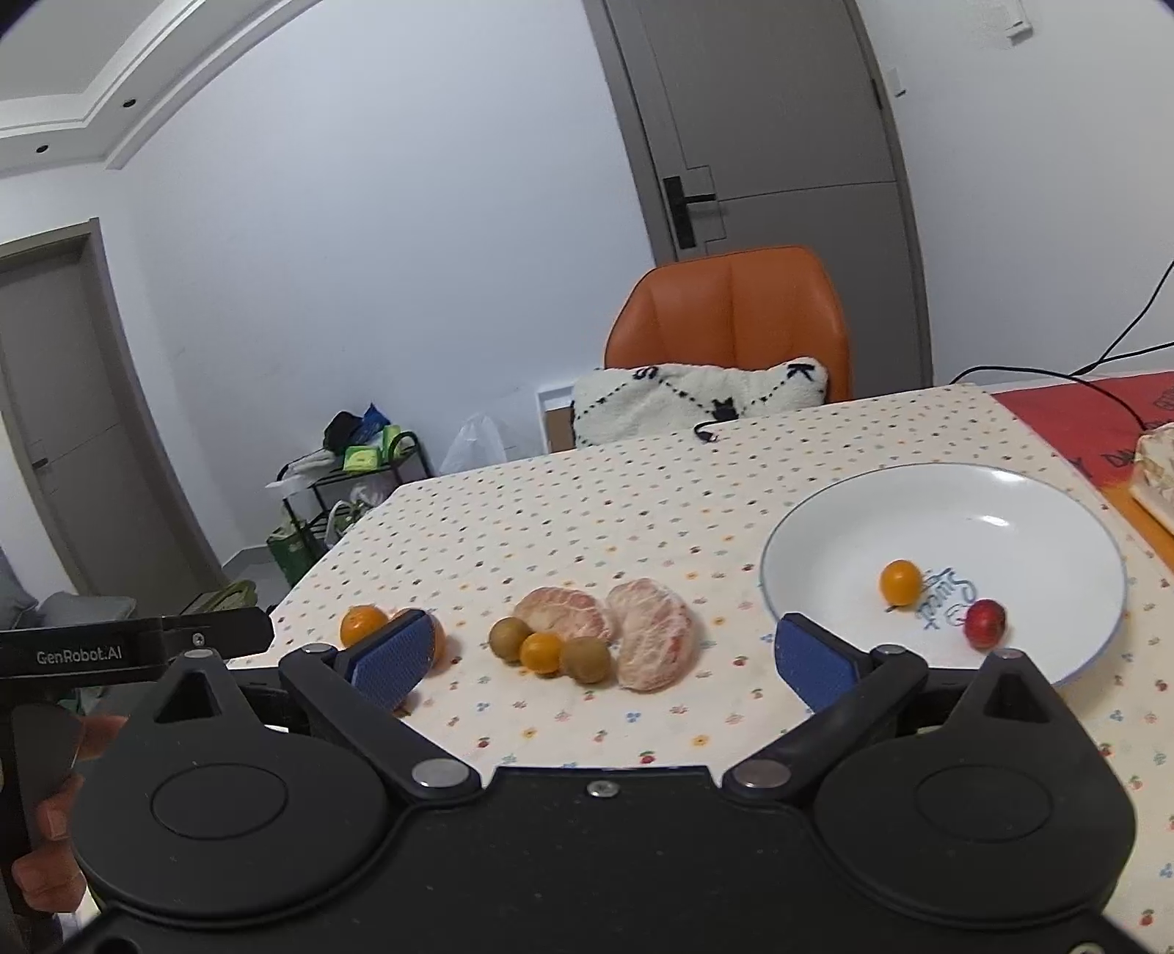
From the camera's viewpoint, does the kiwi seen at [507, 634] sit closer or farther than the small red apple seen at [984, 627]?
farther
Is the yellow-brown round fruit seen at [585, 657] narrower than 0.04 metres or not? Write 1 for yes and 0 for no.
1
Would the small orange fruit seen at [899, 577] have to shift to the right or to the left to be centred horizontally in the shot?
left
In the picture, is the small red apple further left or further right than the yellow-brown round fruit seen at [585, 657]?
right
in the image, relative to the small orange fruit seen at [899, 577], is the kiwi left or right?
left
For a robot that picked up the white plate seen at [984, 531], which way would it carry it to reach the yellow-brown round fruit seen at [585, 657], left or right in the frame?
left
